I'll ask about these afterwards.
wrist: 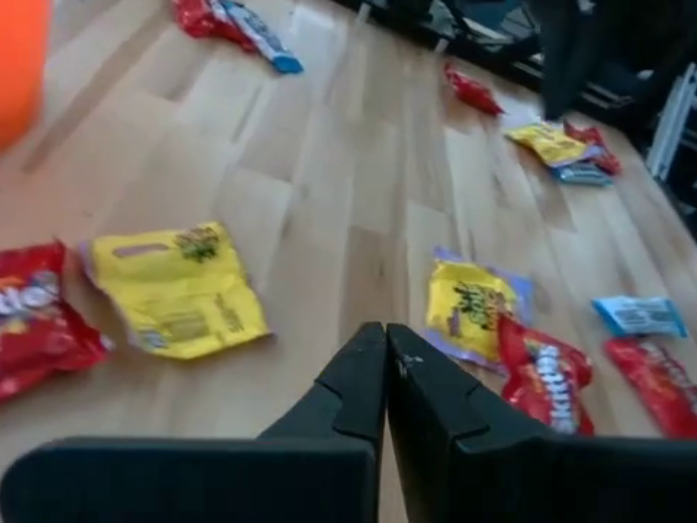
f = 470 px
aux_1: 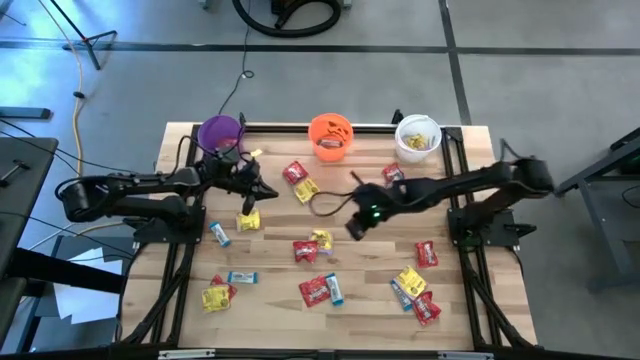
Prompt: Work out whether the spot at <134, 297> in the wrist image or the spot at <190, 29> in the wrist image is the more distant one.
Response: The spot at <190, 29> in the wrist image

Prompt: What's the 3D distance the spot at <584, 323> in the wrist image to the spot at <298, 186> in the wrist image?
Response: ~23.2 cm

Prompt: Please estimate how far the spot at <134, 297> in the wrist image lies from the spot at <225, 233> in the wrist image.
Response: ~6.5 cm

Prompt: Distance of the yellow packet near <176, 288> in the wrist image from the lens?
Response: ~22.7 cm

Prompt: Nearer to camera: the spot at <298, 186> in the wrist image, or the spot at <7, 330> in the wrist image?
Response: The spot at <7, 330> in the wrist image

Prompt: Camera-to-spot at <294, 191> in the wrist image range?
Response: ~32.1 cm

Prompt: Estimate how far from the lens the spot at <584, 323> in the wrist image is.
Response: ~34.7 cm

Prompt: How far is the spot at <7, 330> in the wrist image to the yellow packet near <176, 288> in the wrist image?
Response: ~6.9 cm

